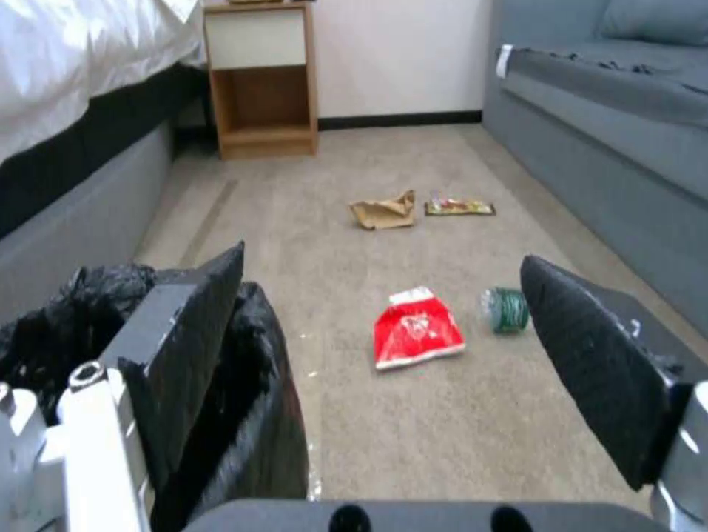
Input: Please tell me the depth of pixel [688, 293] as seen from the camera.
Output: Seen from the camera, pixel [688, 293] lies at a depth of 70.4 cm.
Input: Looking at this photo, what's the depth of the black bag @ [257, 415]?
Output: The black bag @ [257, 415] is at a depth of 21.6 cm.
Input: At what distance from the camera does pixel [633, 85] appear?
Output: Pixel [633, 85] is at a depth of 81.2 cm.
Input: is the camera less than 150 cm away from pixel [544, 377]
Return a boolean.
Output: true
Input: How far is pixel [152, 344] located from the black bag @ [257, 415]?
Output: The Euclidean distance from pixel [152, 344] to the black bag @ [257, 415] measures 14.2 cm.
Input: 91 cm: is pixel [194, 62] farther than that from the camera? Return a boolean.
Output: true
